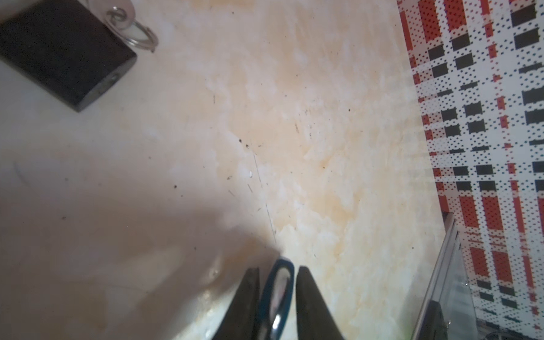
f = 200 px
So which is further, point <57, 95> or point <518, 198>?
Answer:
point <518, 198>
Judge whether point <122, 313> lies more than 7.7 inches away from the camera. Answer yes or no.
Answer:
No
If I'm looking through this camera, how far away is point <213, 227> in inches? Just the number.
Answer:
4.5
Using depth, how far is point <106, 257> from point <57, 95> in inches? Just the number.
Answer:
2.4
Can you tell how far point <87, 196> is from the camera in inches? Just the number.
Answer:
3.3
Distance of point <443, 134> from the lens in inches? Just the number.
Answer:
15.5
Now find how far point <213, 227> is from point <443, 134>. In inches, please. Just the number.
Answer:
18.6
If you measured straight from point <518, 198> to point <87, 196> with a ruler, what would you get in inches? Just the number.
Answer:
22.7
